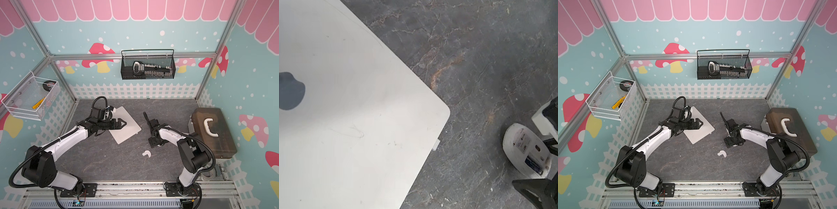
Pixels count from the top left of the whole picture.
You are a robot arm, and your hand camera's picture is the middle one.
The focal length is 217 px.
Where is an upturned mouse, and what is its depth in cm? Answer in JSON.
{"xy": [525, 150], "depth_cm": 34.7}
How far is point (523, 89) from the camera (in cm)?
41.2
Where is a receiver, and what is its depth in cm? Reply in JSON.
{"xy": [437, 144], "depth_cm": 28.4}
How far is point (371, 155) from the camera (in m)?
0.228
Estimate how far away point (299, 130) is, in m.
0.199
